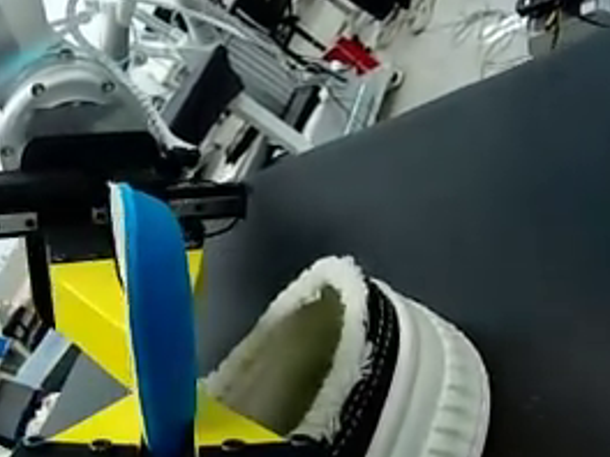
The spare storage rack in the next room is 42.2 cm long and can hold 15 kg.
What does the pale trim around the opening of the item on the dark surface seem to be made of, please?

Fluffy fleece or faux fur

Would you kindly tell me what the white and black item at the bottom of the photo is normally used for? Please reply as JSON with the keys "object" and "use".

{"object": "shoe", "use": "worn on the foot to protect it and keep it warm"}

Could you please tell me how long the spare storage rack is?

42.2 cm

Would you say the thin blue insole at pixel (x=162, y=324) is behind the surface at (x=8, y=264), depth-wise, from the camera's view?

no

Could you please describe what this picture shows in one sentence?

A gripper with yellow fingers holds a thin blue insole-like piece beside a white and black shoe on a dark surface, with cluttered equipment in the background.

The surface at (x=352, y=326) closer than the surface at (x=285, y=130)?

yes

